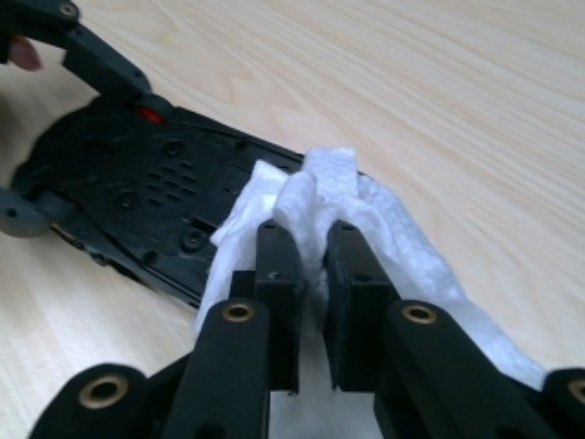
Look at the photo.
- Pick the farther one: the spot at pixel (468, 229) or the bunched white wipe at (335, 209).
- My answer is the spot at pixel (468, 229).
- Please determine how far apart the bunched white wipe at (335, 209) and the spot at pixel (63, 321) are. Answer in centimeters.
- approx 11.4 centimeters
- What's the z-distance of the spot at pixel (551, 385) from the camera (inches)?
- Around 2.2 inches.
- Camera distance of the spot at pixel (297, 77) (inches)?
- 9.0 inches or so.
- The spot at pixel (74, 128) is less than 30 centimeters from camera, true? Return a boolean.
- True
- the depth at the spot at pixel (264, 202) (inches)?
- 3.8 inches, roughly.
